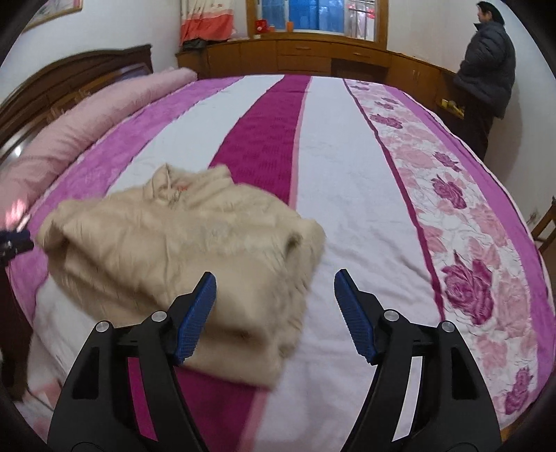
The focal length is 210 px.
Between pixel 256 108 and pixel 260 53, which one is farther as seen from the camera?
pixel 260 53

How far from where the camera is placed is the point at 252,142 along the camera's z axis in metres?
0.48

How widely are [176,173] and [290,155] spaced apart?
23.9 cm

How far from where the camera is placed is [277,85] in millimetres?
934

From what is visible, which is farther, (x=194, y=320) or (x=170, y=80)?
(x=170, y=80)

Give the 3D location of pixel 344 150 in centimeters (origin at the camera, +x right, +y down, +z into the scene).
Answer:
(15.1, -15.7, 43.0)

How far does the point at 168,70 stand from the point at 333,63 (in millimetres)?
1499

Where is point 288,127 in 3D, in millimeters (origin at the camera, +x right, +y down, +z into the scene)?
(34, -248, 521)

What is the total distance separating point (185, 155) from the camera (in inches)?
18.45

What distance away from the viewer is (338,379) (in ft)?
0.53

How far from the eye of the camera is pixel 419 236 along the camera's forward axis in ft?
0.88

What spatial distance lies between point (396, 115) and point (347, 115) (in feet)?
0.79

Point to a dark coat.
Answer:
(487, 70)

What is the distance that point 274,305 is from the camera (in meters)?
0.17

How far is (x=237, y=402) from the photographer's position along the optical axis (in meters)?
0.15

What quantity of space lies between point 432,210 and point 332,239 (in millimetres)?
207

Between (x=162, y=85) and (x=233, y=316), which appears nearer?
(x=233, y=316)

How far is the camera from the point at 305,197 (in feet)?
1.11
